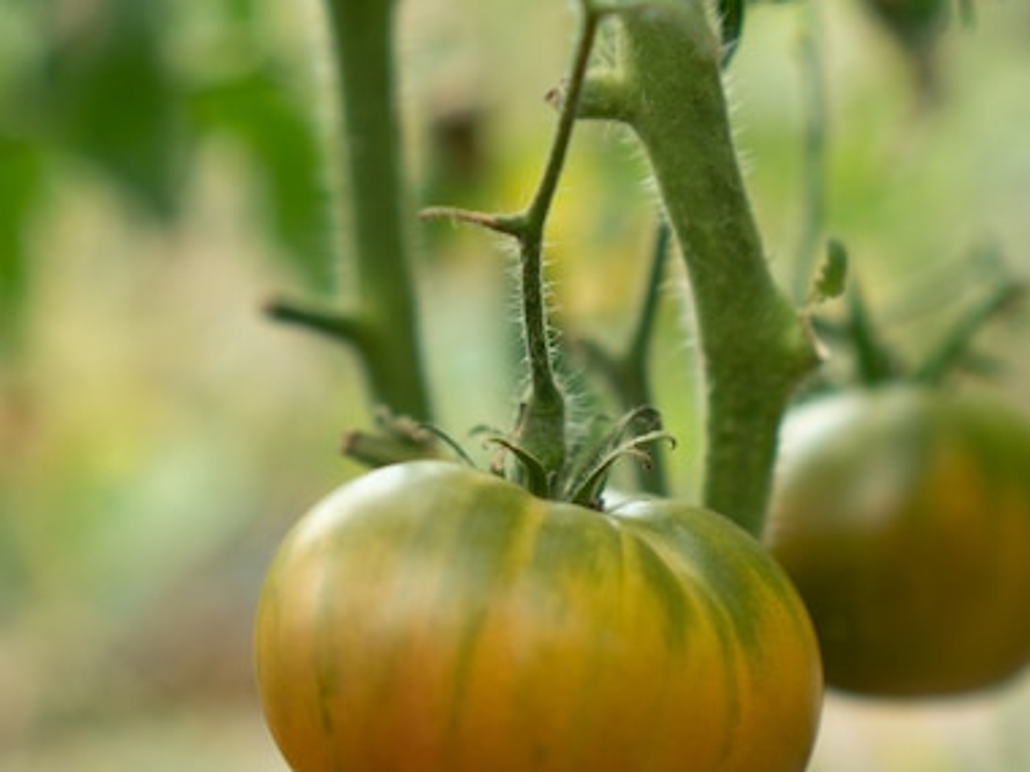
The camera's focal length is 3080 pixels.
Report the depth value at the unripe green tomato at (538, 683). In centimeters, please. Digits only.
40.3
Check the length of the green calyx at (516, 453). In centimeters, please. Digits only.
4.7
